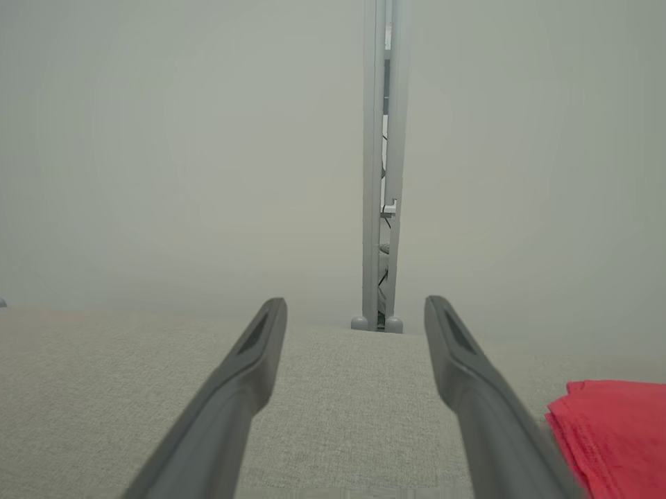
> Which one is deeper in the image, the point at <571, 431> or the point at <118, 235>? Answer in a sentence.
Given the point at <118, 235> and the point at <571, 431>, the farther one from the lens is the point at <118, 235>.
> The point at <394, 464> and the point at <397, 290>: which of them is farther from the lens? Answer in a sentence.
Between the point at <394, 464> and the point at <397, 290>, the object deeper in the scene is the point at <397, 290>.
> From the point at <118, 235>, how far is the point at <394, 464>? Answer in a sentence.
A straight line from the point at <118, 235> to the point at <394, 464> would be 78.9 centimetres long.
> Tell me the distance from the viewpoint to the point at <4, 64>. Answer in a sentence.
Seen from the camera, the point at <4, 64> lies at a depth of 71.7 centimetres.
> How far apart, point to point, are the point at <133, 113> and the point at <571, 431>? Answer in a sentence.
The 3D distance between the point at <133, 113> and the point at <571, 431> comes to 85.6 centimetres.
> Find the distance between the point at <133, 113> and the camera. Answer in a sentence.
The depth at the point at <133, 113> is 70.8 centimetres.
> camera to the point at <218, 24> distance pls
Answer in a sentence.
Looking through the camera, the point at <218, 24> is about 63.0 centimetres away.
